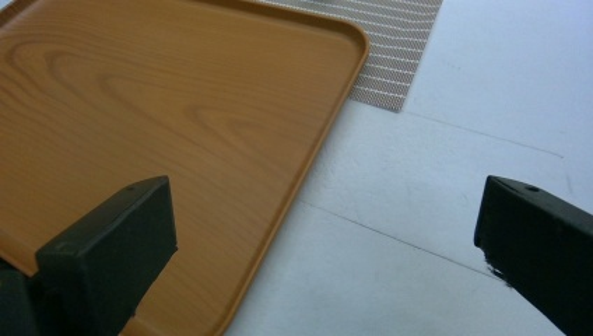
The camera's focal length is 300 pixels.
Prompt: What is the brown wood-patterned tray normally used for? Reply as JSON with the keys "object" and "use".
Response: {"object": "tray", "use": "carrying or serving food and drinks"}

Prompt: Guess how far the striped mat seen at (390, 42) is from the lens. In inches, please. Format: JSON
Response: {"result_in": 10.0}

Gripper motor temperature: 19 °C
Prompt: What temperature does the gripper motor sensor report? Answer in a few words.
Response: 19 °C

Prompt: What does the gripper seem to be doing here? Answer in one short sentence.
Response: It seems to be hovering with its jaws open near the edge of a brown tray, holding nothing.

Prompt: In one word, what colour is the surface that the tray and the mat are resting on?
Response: White

